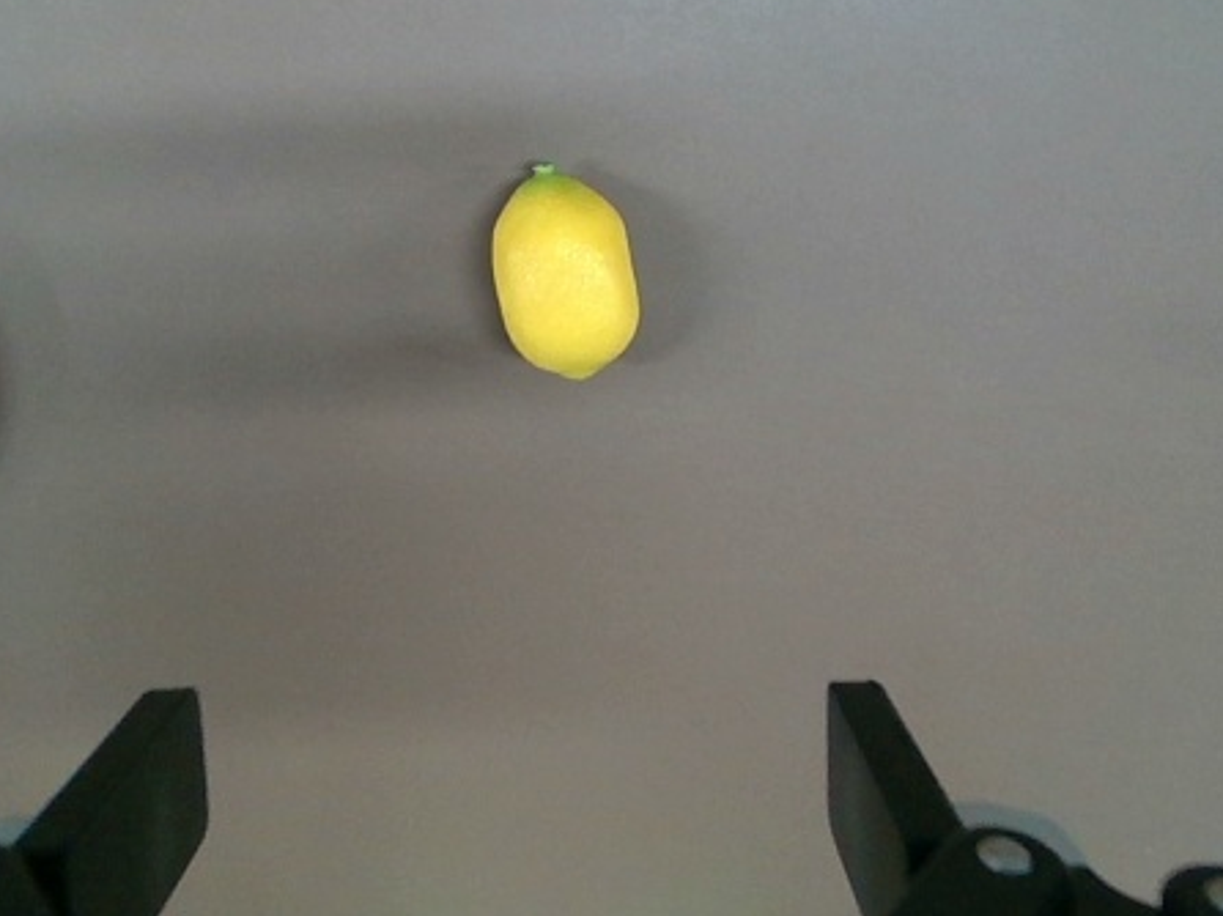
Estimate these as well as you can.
<question>Can the hand, opened 10 cm, get around the lemon?
a) Yes
b) No</question>
<answer>a</answer>
<question>What is the depth value of the lemon?
a) 113.8 cm
b) 43.3 cm
c) 184.7 cm
d) 70.2 cm</question>
<answer>b</answer>
<question>real length of the lemon?
a) 15.0 cm
b) 9.3 cm
c) 24.1 cm</question>
<answer>b</answer>
